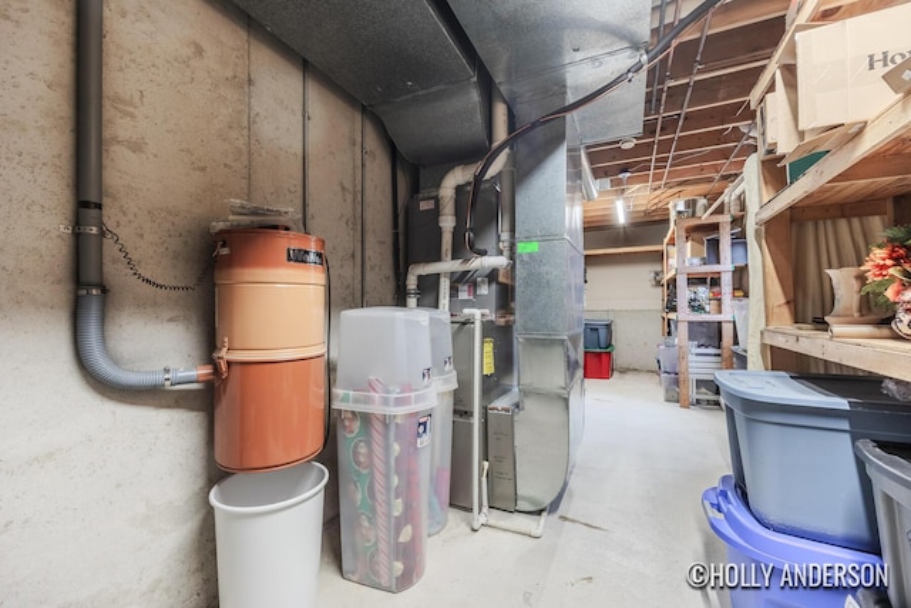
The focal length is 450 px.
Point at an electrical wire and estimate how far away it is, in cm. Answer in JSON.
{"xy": [148, 278], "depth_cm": 139.2}
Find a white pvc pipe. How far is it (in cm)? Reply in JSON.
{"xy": [477, 416], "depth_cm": 204.2}
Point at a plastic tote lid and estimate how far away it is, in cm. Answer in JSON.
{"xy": [766, 538], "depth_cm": 117.5}
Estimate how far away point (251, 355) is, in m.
1.36
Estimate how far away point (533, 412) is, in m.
2.11
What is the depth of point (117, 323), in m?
1.32
